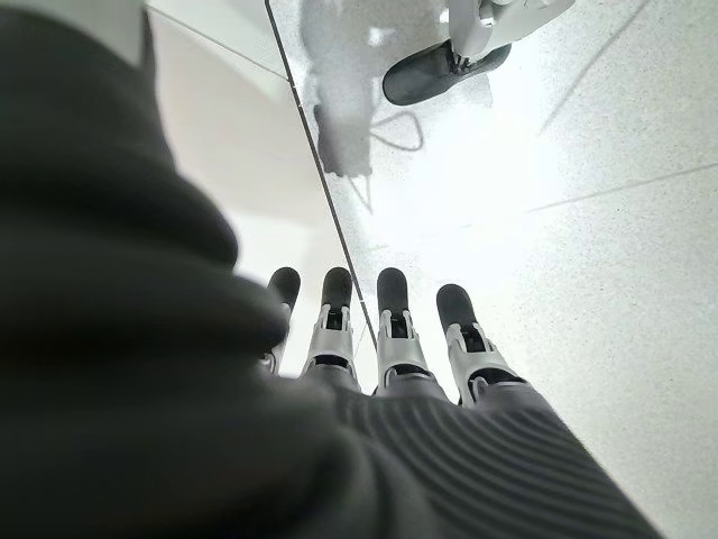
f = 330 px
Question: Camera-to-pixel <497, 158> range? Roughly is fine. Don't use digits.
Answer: Fifty-three centimetres

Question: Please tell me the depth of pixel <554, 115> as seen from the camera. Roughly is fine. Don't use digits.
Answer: Forty-nine centimetres

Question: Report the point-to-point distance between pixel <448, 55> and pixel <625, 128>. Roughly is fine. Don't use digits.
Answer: Twenty-eight centimetres

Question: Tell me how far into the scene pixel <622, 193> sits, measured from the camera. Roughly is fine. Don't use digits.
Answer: Fifty centimetres

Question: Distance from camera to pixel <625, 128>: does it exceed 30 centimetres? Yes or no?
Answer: Yes

